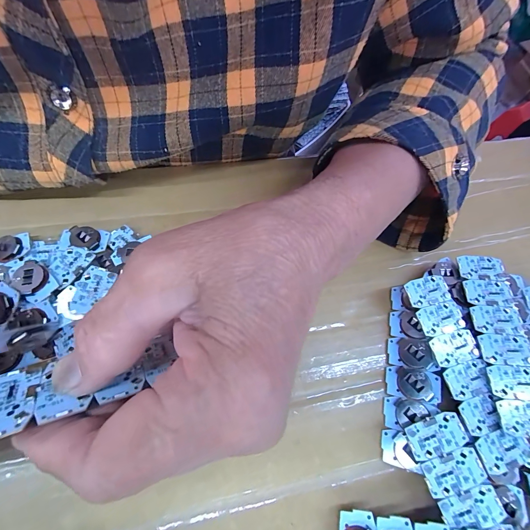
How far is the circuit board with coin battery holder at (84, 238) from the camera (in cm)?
18.8
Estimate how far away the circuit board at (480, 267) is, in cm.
19.2
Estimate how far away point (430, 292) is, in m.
0.180
